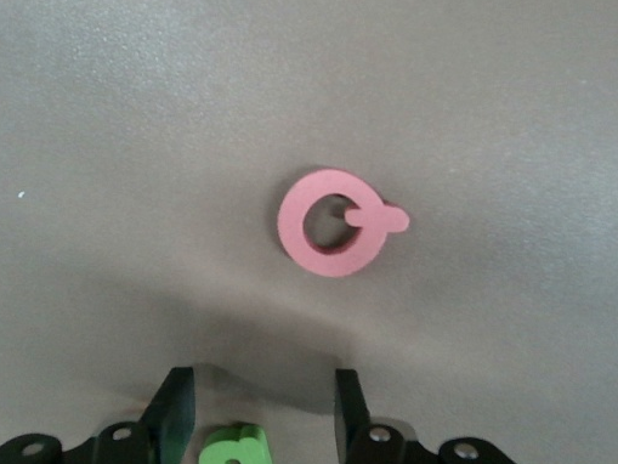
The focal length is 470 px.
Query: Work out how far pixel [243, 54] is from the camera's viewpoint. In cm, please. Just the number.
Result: 14.2
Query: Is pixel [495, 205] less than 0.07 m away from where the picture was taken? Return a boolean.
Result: false
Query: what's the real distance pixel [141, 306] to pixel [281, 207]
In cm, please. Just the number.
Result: 6.0
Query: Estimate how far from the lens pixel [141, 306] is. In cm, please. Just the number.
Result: 15.7
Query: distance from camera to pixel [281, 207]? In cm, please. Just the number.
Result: 14.2
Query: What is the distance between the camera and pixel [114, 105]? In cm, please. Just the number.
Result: 14.6
